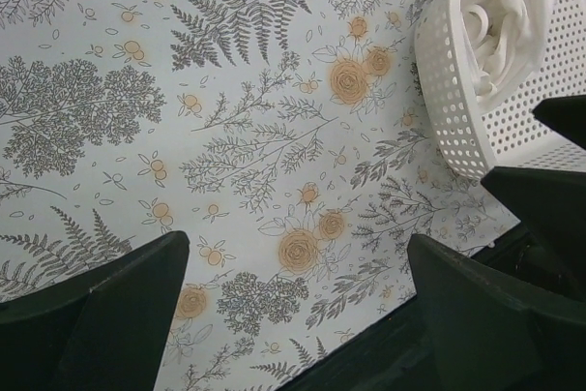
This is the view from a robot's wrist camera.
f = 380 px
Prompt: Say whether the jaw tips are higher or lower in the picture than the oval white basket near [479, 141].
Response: lower

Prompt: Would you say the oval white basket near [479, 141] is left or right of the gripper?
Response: right

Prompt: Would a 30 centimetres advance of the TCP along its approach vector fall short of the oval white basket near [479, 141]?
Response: no

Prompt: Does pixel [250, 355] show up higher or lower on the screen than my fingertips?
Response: lower

